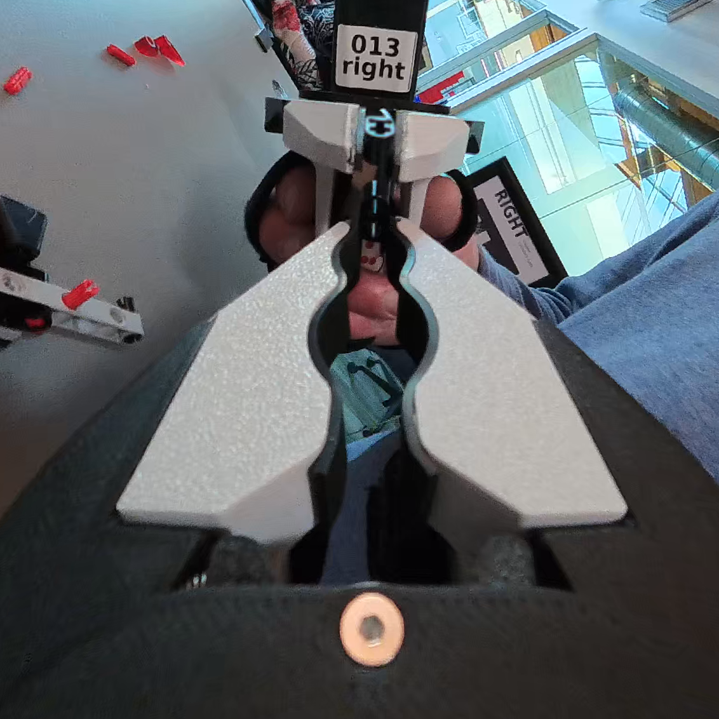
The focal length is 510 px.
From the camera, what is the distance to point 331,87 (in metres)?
0.249

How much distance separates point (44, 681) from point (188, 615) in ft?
0.041

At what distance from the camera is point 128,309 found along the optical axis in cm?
17.2

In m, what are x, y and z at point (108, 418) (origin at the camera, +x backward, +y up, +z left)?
(-0.079, -0.008, 0.037)

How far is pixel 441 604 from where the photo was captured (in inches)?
2.19

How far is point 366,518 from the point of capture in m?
0.247

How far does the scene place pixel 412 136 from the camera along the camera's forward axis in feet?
0.418

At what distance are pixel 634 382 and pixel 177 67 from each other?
12.51 inches

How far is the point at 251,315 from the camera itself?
0.317 feet

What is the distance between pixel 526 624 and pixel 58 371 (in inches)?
6.10

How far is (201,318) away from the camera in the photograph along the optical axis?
0.237m

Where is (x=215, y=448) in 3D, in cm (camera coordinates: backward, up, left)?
(-7.5, -1.1, 2.0)

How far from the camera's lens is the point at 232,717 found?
50 millimetres

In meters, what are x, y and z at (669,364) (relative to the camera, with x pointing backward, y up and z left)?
(-0.239, 0.000, -0.146)

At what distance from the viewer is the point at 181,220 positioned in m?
0.248
